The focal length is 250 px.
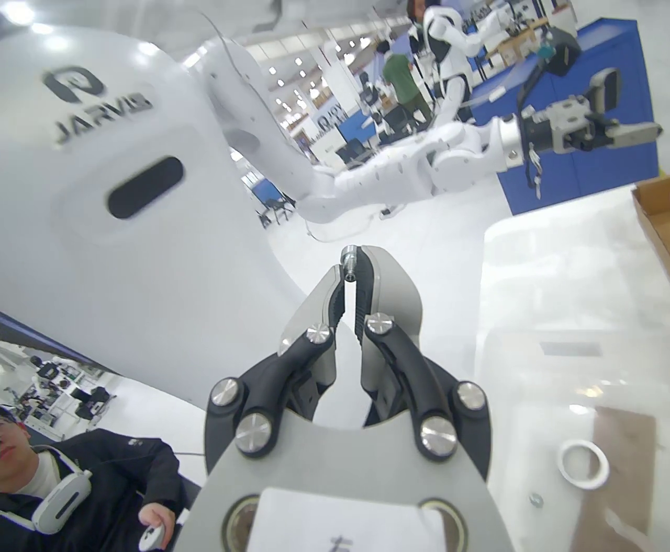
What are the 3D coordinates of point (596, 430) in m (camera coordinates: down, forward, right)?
(0.194, 0.264, 0.288)

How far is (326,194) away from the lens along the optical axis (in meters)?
0.513

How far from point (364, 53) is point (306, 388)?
20.558ft

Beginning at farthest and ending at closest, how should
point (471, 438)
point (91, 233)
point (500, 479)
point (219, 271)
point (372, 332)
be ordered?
point (500, 479)
point (219, 271)
point (91, 233)
point (372, 332)
point (471, 438)

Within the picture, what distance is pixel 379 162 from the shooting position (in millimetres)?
444

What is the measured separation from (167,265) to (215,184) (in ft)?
0.300

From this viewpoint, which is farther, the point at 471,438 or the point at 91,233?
the point at 91,233

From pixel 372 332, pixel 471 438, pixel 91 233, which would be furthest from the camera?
pixel 91 233

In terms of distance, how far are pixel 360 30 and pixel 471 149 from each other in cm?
657.9

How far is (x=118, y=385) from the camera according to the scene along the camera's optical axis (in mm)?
3384

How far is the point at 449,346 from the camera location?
1.271 metres

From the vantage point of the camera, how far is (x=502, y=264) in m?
0.512

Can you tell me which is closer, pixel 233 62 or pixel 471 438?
pixel 471 438

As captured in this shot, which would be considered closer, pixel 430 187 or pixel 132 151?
pixel 132 151

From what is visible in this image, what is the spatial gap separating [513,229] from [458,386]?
608 millimetres

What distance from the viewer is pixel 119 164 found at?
0.163 metres

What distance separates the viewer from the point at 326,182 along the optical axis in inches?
20.09

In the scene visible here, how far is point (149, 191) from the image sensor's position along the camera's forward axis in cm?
18.9

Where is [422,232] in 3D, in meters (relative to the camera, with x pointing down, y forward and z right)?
(-0.251, 2.119, 0.670)

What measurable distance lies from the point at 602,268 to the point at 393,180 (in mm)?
366

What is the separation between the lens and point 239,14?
11.756 ft

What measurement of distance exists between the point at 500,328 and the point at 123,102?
44.5cm

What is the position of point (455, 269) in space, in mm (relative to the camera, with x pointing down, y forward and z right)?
(43, 1627, 727)
